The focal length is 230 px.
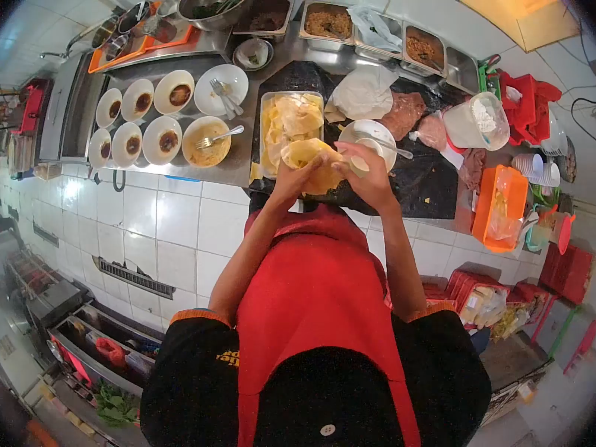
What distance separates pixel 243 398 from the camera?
176mm

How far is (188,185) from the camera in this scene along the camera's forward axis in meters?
1.53

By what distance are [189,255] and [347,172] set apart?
62.19 inches

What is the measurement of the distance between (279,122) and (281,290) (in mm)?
420

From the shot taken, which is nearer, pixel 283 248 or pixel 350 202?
pixel 283 248

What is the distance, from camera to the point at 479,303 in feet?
4.35

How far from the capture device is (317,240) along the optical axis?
1.598 feet

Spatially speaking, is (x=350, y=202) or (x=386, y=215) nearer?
(x=386, y=215)

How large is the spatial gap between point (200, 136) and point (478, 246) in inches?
89.43

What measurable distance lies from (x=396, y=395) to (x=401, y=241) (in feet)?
1.03

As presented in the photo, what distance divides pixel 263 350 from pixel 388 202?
341mm

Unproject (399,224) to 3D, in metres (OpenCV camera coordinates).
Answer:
(0.203, 0.001, 0.429)

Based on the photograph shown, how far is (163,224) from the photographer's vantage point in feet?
5.21

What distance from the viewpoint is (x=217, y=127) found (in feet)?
2.03

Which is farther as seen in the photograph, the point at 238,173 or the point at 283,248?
the point at 238,173

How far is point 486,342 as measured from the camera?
5.268ft

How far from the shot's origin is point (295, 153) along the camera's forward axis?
1.404 feet

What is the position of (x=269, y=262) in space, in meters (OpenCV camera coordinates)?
(-0.053, 0.074, 0.428)

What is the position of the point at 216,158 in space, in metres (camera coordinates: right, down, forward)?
(-0.237, -0.188, 0.620)

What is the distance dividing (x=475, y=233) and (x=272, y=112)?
775 millimetres

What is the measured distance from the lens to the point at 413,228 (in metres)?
1.60
